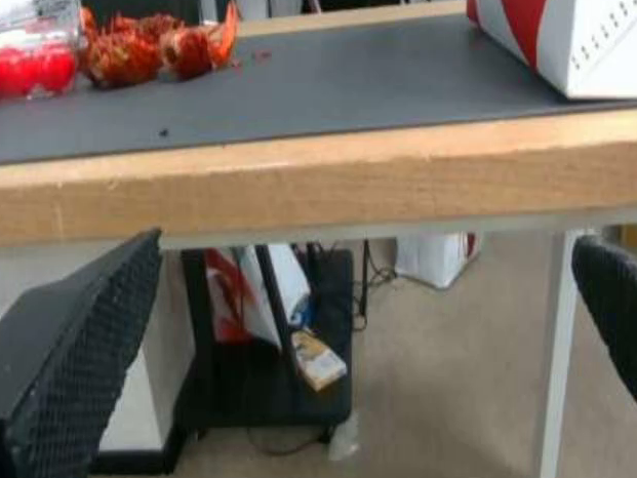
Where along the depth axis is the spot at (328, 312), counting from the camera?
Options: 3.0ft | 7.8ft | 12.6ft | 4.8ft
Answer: 4.8ft
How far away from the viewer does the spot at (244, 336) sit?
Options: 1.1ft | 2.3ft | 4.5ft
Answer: 4.5ft
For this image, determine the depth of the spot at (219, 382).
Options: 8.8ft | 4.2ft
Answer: 4.2ft
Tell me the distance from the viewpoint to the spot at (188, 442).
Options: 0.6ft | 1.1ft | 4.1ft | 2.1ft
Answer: 4.1ft
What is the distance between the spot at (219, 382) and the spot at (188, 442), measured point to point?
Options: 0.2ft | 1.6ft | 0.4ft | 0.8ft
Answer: 0.4ft
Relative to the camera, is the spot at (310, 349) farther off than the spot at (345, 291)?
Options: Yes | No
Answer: No
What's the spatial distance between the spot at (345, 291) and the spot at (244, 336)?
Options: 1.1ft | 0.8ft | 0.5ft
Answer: 1.1ft
